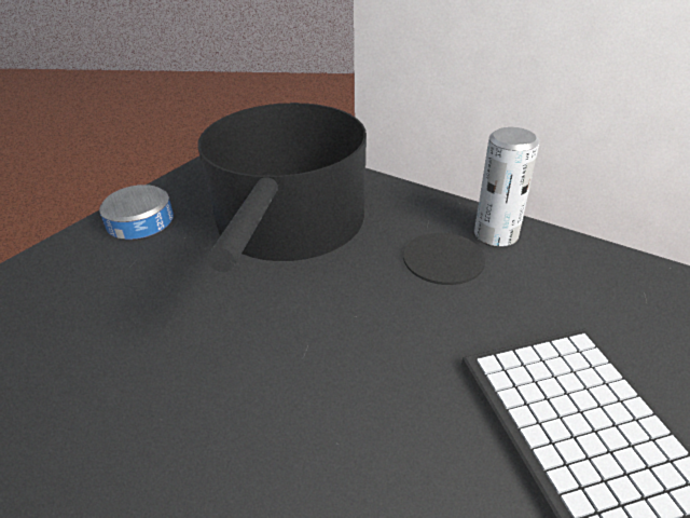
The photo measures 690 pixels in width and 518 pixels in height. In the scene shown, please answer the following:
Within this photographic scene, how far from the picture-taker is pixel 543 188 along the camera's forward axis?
1.050 metres

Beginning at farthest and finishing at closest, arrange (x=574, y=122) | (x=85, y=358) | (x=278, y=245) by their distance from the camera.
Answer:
1. (x=574, y=122)
2. (x=278, y=245)
3. (x=85, y=358)

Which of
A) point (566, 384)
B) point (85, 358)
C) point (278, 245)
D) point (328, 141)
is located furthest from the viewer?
point (328, 141)

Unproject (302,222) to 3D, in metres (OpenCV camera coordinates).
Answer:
(-0.048, -0.041, 0.597)

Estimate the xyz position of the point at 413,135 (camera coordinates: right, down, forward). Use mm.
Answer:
(149, -269, 1158)

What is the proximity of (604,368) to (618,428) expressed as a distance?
0.061 metres

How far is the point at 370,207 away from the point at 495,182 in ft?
0.604

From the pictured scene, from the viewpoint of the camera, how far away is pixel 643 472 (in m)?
0.394

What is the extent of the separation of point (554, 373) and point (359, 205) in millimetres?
298

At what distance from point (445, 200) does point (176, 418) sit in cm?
44.6

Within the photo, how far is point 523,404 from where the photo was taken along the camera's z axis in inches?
17.55

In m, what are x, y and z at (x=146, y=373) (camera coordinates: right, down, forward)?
(-0.187, 0.108, 0.500)

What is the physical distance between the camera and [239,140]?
0.712m

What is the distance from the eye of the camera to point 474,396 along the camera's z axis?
1.545 feet

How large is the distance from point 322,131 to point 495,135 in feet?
0.803

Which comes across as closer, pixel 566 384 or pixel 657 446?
pixel 657 446

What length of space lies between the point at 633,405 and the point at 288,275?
1.187 ft

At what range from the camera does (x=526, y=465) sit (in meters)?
0.405

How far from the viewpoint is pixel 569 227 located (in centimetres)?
106.2

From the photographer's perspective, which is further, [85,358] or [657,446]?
[85,358]

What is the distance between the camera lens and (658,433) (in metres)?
0.419

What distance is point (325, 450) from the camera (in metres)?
0.433
